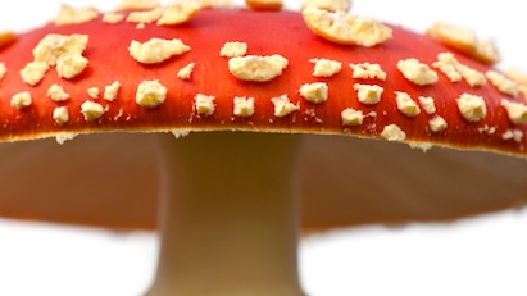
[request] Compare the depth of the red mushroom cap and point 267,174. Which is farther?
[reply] Point 267,174 sits farther back.
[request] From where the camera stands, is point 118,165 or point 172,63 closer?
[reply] The closer one is point 172,63.
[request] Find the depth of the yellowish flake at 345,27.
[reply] That's 25.0 centimetres.
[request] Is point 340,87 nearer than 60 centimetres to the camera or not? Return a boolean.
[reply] True
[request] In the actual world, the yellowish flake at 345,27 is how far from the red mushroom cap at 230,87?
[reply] Around 2.5 centimetres.
